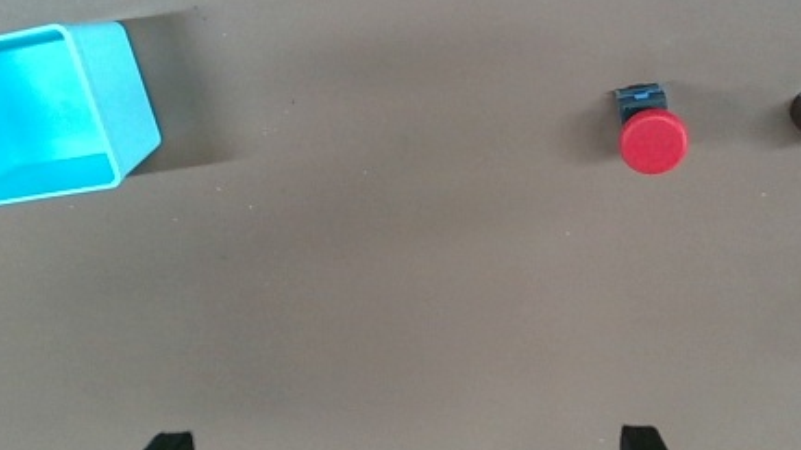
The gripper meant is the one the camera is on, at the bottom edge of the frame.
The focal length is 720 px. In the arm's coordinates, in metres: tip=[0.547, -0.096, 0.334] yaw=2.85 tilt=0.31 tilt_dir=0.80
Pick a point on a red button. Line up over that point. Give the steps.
Red button: at (655, 139)
Spot straight below the gripper: (513, 88)
Gap right in the image ≈ 0.085 m
Gap up in the image ≈ -0.010 m
Image right, in the arm's axes = (cos(yaw), sin(yaw)) = (cos(2.85), sin(2.85)) = (-0.958, 0.287)
Image up, in the arm's axes = (-sin(yaw), cos(yaw)) = (-0.287, -0.958)
Move = gap right × image right + gap up × image up = 0.085 × (-0.958, 0.287) + (-0.010) × (-0.287, -0.958) = (-0.079, 0.034) m
New position = tip + move = (0.547, -0.096) + (-0.079, 0.034) = (0.468, -0.062) m
Distance to move = √((-0.079)² + 0.034²) = 0.086 m
Lined up before the move (within 0.02 m)? 0.086 ≥ 0.02, so no
